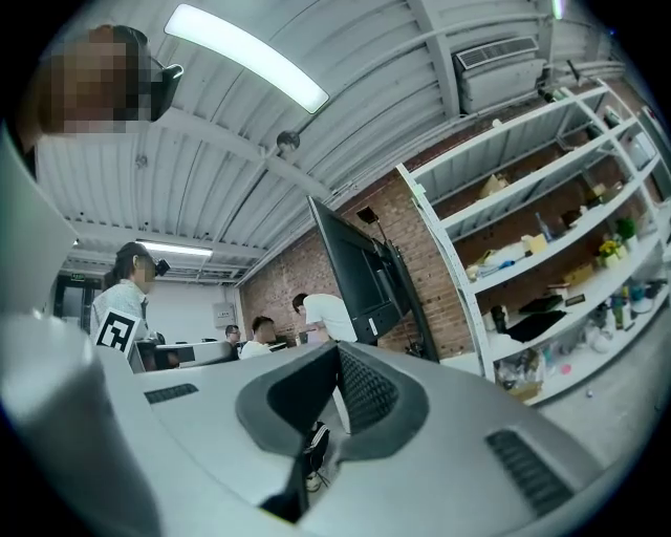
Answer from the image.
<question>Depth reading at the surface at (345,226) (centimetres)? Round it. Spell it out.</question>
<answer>eighty-three centimetres</answer>
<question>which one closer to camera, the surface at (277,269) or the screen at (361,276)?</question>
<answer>the screen at (361,276)</answer>
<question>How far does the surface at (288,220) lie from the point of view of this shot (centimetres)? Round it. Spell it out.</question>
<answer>two hundred seventy-seven centimetres</answer>
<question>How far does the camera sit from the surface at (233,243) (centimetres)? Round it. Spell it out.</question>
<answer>two hundred eighty-six centimetres</answer>
